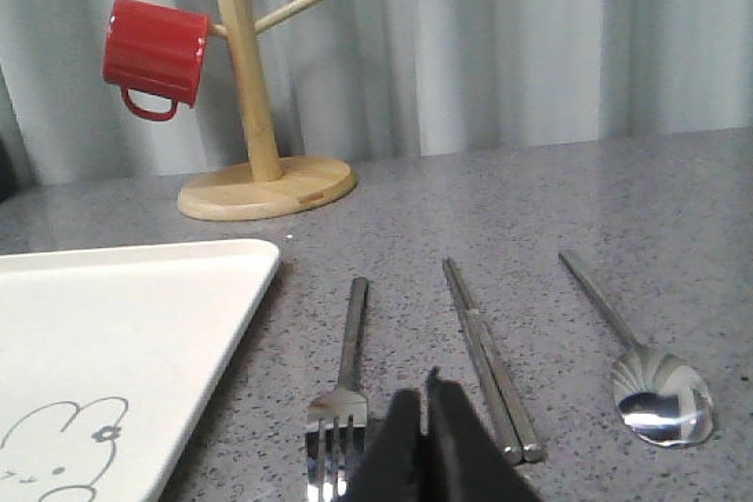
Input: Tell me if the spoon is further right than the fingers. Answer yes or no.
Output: yes
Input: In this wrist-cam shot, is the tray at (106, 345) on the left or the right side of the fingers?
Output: left
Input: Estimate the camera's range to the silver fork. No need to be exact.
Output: 0.26 m
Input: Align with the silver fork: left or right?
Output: left
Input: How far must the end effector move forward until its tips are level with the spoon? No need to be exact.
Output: 0.13 m
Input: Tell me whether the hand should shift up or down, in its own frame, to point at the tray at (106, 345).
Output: down
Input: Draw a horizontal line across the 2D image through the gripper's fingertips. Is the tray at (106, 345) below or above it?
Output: above
